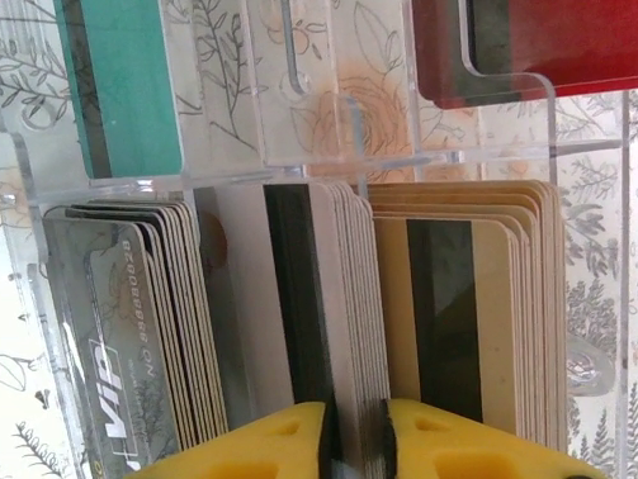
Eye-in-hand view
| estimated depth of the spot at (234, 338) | 103mm. |
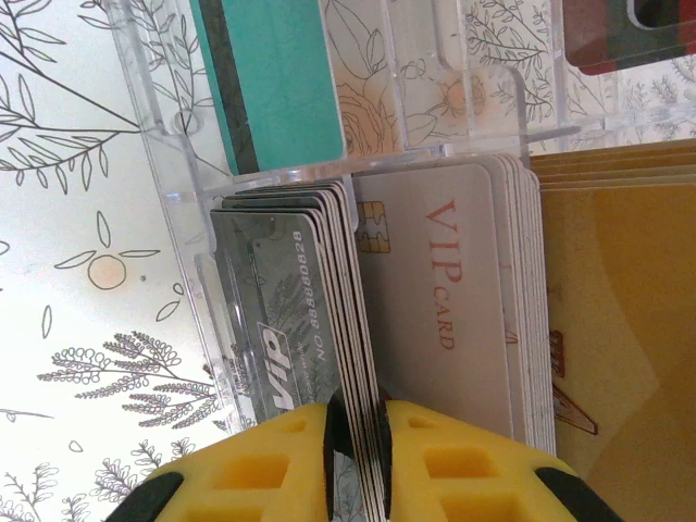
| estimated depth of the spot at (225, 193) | 119mm. |
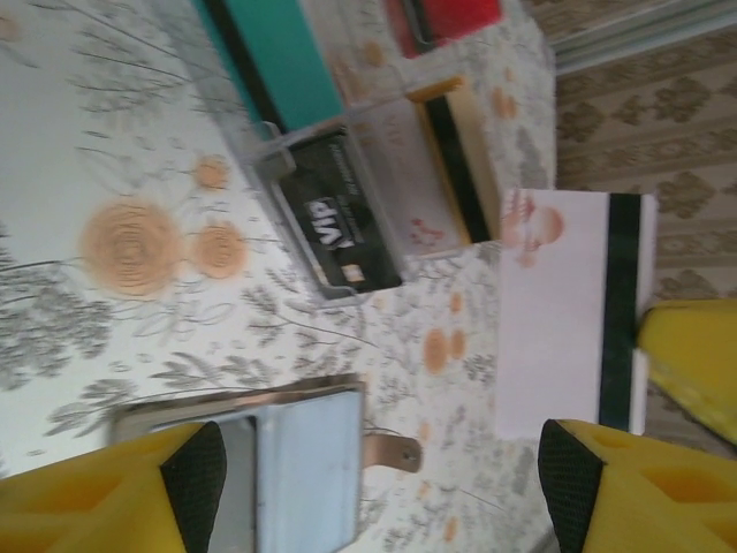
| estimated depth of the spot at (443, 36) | 230mm. |
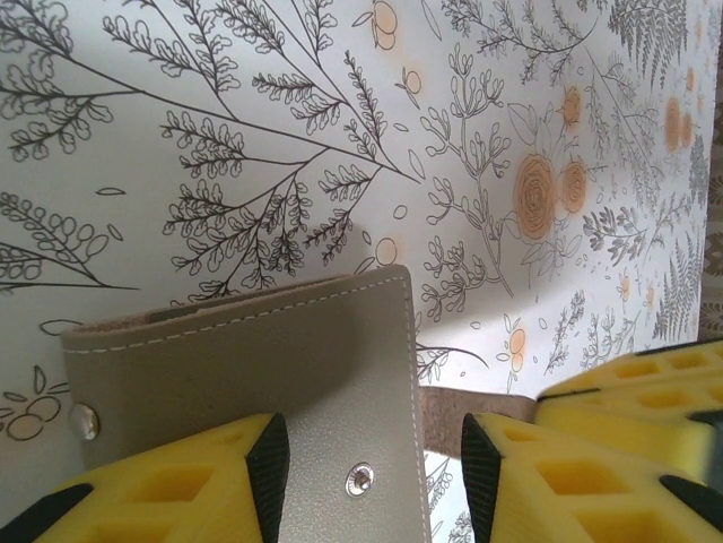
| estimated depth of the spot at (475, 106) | 163mm. |
